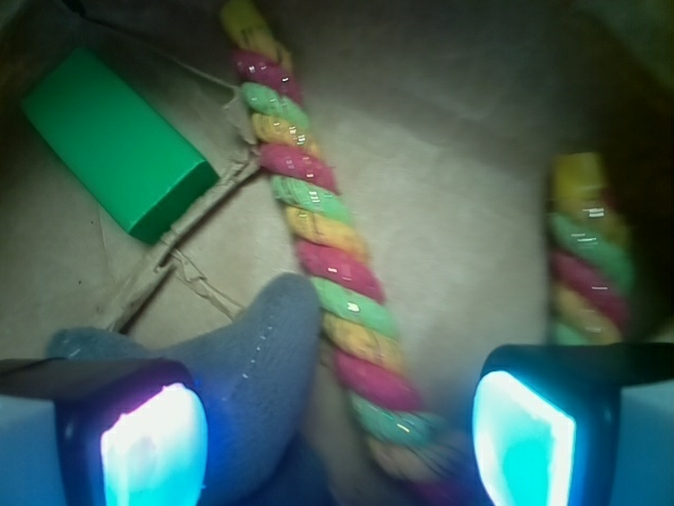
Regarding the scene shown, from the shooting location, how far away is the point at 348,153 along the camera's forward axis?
4.34 inches

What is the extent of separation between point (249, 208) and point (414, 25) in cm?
7.1

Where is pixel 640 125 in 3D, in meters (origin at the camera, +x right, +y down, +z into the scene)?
(0.078, -0.033, 0.085)

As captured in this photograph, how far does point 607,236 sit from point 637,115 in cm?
3.1

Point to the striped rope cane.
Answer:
(316,243)

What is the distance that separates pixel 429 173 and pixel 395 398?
0.07 meters

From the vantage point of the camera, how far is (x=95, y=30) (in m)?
0.12

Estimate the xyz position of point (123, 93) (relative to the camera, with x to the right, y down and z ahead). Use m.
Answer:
(-0.063, -0.048, 0.099)

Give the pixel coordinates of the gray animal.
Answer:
(246,394)

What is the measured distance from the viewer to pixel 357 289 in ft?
0.30

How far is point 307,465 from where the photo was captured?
0.295ft

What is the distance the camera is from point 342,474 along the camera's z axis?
9.2 centimetres

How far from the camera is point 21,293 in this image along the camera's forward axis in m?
0.10

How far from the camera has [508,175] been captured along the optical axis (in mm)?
107

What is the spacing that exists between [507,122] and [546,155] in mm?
15

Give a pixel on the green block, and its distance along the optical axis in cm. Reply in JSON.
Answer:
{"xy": [114, 142], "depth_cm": 9.5}

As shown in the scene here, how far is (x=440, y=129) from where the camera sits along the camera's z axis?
10.8 centimetres
